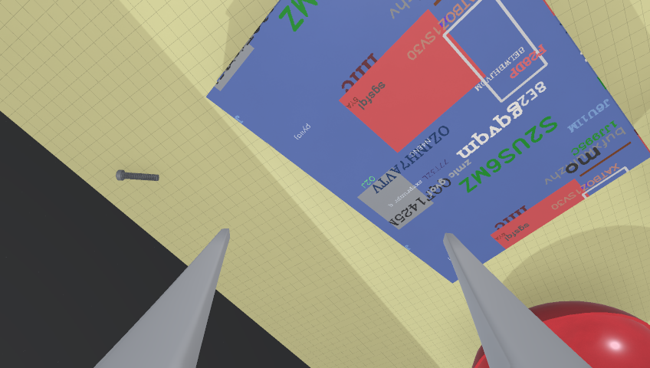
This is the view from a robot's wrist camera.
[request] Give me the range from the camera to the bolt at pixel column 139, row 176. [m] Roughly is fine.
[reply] It's about 0.27 m away.
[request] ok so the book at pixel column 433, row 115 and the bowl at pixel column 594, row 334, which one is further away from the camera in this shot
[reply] The bowl lies farther out.
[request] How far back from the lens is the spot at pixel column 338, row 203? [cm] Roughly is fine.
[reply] The camera is 30 cm from the spot at pixel column 338, row 203.
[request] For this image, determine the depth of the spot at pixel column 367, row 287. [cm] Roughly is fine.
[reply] The depth is 35 cm.
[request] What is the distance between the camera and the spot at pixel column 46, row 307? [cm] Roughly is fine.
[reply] The depth is 48 cm.
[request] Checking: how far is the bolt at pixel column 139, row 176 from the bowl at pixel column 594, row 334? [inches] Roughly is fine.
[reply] Looks like 17 in.
